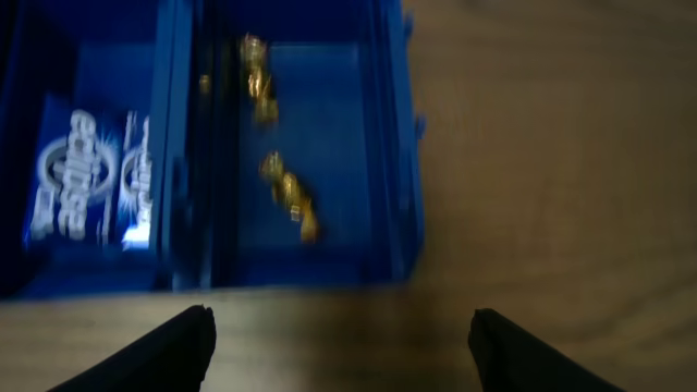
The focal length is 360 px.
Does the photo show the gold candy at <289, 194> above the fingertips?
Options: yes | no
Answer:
yes
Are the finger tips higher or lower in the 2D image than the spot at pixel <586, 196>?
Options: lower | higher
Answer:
lower
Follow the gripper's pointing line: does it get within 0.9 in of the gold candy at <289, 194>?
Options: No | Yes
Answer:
No
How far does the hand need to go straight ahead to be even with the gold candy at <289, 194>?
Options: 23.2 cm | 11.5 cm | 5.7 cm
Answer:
11.5 cm
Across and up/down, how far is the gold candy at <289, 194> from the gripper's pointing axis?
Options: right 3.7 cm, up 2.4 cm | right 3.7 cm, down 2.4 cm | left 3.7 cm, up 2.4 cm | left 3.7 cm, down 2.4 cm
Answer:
left 3.7 cm, down 2.4 cm
